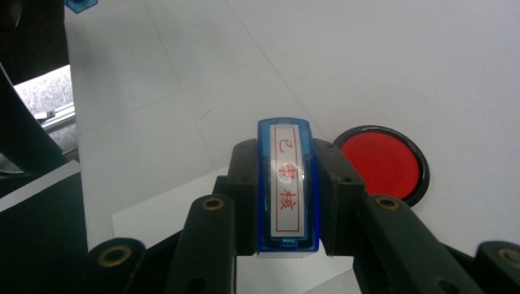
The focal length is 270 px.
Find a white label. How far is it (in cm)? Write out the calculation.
Location: (287, 203)
Opposite edges: (286, 125), (288, 235)
Span in the image = sqrt((288 - 286)^2 + (235 - 125)^2) = 110 px
True span: about 3.8 cm
Distance = focal length * true span / span in the image = 270 * 3.8 / 110 = 9.3 cm
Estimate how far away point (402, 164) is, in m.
0.187
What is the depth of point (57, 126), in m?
1.247
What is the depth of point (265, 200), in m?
0.086
